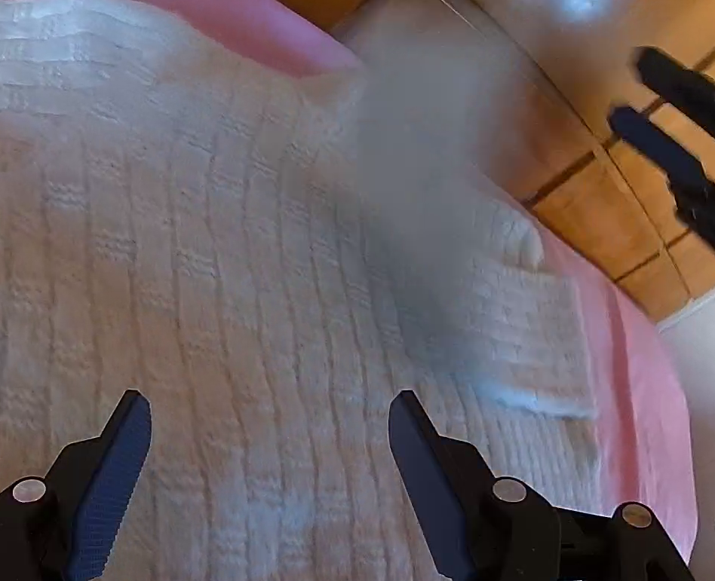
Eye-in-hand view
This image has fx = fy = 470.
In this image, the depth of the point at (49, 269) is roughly 5.0in.
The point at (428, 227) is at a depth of 12.0in.
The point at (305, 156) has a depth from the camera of 9.7in.
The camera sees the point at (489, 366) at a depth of 11.2in.
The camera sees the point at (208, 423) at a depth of 5.6in.
